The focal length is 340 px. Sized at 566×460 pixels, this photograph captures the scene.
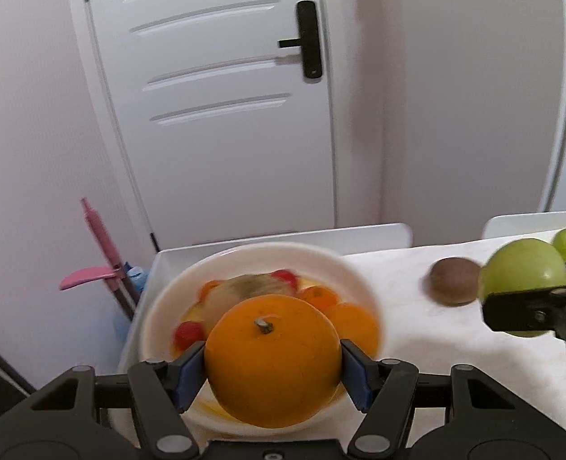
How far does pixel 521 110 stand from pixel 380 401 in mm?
569

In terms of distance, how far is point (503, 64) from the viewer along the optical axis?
44.0cm

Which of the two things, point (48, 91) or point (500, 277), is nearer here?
point (500, 277)

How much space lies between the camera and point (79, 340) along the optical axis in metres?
0.77

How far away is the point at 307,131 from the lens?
44.93 inches

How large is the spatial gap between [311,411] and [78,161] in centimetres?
105.5

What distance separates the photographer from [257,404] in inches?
4.33

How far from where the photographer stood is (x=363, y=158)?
1.21 metres

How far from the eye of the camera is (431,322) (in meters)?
0.27

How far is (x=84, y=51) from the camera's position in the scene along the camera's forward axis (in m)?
0.88

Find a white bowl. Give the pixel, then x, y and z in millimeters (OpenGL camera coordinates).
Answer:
[349,274], at (61, -39, -297)

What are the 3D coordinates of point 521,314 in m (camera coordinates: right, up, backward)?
(0.101, -0.032, -0.112)

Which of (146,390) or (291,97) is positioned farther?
(291,97)

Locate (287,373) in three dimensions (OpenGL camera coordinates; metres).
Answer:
(0.002, -0.051, -0.111)

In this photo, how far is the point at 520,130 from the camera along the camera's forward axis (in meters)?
0.45

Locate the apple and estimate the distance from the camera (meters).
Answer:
[523,281], 0.126 meters

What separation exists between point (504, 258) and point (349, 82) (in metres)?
1.05

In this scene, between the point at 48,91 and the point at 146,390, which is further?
the point at 48,91

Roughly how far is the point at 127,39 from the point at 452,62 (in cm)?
96.3

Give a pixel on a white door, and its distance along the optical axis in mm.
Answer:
(211, 94), 1046 mm
